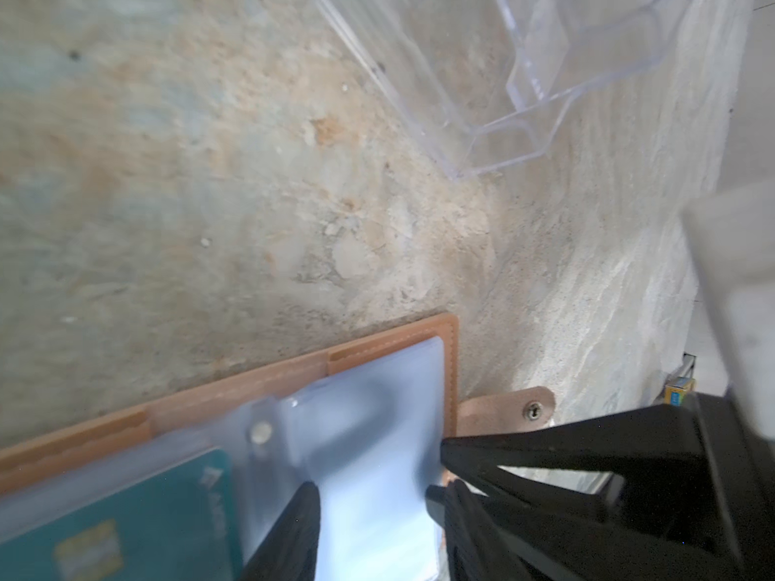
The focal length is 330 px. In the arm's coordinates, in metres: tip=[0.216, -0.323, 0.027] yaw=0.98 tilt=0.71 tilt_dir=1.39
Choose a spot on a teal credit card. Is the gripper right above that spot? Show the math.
Teal credit card: pixel (156, 534)
Going straight down, the gripper lands at: (344, 465)
Offset right in the image ≈ -0.051 m
Offset up in the image ≈ 0.011 m (measured in the arm's xy plane; from this camera angle, the point appears below the landing spot)
Image right, in the arm's axes = (cos(yaw), sin(yaw)) = (cos(0.98), sin(0.98)) = (0.557, 0.830)
Image up, in the arm's axes = (-sin(yaw), cos(yaw)) = (-0.830, 0.557)
Move = offset right * image right + offset up * image up = -0.051 * (0.557, 0.830) + 0.011 * (-0.830, 0.557) = (-0.038, -0.036) m
Target = tip + move = (0.216, -0.323) + (-0.038, -0.036) = (0.178, -0.359) m
Length of the move = sqrt((-0.038)^2 + (-0.036)^2) = 0.052 m
Lined up (within 0.02 m)? 0.052 >= 0.02, so no
